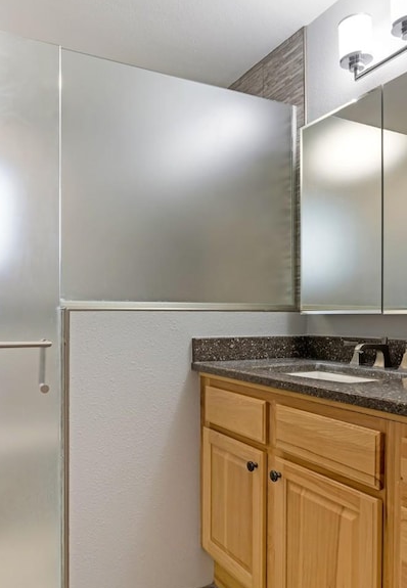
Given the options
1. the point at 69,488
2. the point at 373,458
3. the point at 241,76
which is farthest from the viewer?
the point at 241,76

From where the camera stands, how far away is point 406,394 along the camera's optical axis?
3.96 feet

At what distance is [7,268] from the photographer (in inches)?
60.4

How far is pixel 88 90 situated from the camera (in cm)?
175

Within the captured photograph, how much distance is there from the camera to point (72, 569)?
1.56 m

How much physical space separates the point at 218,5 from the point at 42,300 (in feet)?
4.63

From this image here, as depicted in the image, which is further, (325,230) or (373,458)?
(325,230)

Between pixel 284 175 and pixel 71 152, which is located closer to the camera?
pixel 71 152

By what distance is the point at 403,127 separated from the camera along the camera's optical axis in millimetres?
1820

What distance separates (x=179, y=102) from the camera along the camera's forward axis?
1.93 meters

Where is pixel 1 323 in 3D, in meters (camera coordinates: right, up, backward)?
(-0.65, -0.10, -1.51)

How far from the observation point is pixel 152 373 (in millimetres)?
1765

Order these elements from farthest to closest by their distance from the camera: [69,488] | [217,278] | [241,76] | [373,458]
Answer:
[241,76] → [217,278] → [69,488] → [373,458]

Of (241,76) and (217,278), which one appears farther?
(241,76)

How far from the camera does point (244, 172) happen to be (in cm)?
208

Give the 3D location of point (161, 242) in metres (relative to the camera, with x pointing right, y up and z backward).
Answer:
(-0.16, 0.18, -1.84)

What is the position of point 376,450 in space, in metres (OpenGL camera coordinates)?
(0.40, -0.36, -1.12)

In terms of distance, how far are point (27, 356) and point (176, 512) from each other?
2.71 ft

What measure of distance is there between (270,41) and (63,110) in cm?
115

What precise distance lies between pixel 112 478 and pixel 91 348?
0.48 meters

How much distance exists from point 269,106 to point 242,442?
4.67 feet

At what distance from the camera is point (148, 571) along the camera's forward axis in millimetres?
1700

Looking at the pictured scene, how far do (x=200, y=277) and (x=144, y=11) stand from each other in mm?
1145
